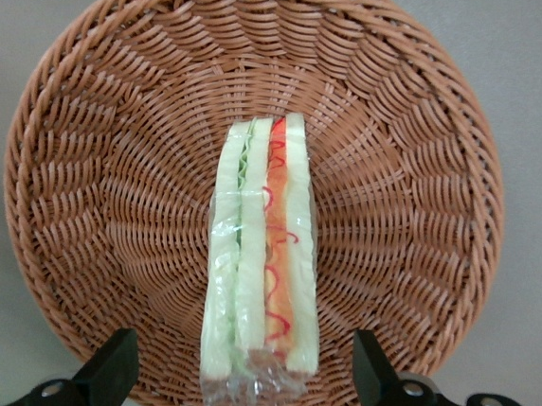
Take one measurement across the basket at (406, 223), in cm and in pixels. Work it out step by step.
Actual size ≈ 29.2 cm
Edge pixels: (6, 211), (502, 211)
Apparent size = 502 - 6 = 496 px
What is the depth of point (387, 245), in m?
0.25
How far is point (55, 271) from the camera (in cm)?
24.8
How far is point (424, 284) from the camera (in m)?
0.24
